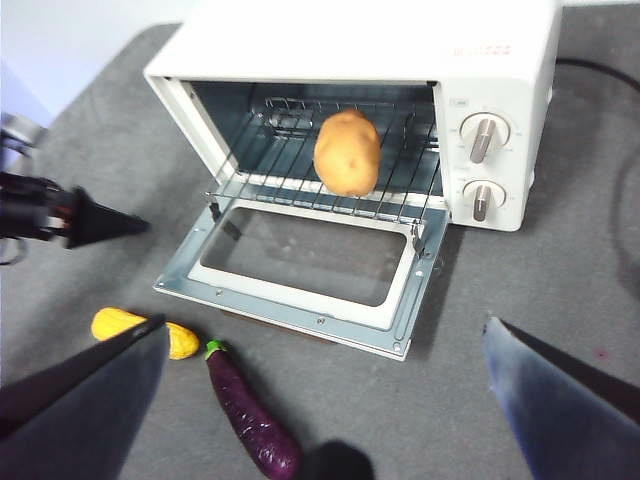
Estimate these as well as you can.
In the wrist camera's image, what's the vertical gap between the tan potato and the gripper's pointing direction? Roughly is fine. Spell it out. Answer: up by five millimetres
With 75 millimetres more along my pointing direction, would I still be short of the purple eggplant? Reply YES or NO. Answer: YES
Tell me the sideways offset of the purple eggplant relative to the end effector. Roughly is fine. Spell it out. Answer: left by forty-three millimetres
